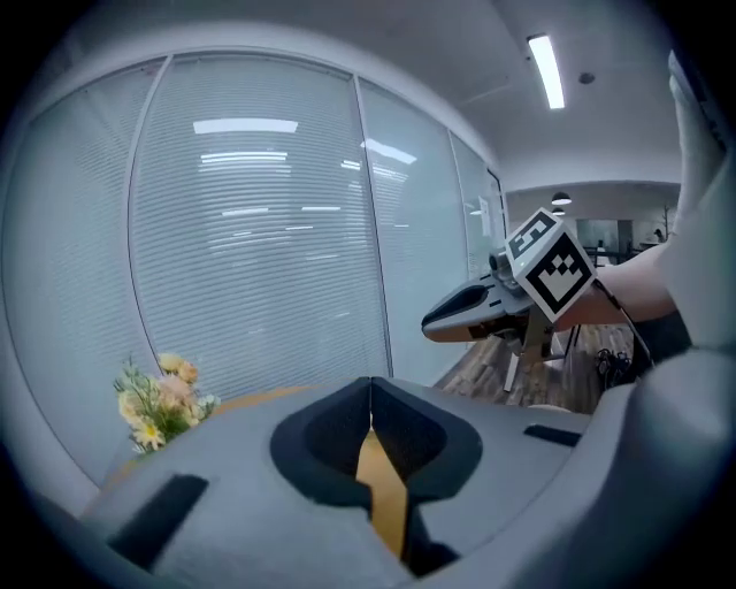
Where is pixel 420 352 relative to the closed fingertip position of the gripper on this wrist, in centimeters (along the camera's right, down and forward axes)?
(36.6, 38.1, 109.3)

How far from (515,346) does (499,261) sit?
10.5 centimetres

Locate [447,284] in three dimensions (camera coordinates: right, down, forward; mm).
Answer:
(639, -69, 1333)

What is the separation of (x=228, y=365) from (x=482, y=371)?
1.74 metres

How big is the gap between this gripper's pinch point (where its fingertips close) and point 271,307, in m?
0.65

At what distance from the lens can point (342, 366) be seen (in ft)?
2.73

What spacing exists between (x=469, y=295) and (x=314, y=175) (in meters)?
0.79

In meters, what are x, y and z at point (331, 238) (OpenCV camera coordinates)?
(-0.168, -0.246, 0.752)

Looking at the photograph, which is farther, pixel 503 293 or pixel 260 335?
pixel 260 335

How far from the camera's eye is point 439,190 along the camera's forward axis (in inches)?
46.78

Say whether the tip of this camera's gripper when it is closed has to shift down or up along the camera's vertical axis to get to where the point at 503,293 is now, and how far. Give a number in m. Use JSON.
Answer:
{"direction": "up", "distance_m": 0.053}

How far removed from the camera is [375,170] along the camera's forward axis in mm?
837

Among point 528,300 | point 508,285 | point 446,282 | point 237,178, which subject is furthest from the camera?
point 446,282

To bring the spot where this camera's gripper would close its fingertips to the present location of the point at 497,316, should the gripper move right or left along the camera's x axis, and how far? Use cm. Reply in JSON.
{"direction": "right", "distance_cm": 12.1}

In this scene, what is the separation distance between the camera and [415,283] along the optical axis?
1096 mm

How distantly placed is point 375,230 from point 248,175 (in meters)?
0.63

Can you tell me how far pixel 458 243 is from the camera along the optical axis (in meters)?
1.39

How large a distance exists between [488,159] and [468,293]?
3.06 meters

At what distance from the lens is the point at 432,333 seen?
0.20 metres

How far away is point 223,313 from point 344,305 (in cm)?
50.8

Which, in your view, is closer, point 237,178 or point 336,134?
point 237,178

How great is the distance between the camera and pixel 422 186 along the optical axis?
1.07m

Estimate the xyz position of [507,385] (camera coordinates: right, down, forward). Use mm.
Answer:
(984, 660, 952)

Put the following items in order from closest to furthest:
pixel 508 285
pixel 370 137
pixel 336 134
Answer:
pixel 508 285 → pixel 336 134 → pixel 370 137

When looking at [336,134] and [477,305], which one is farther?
[336,134]

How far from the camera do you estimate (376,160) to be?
0.83 metres

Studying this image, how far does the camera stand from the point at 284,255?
64.2 cm
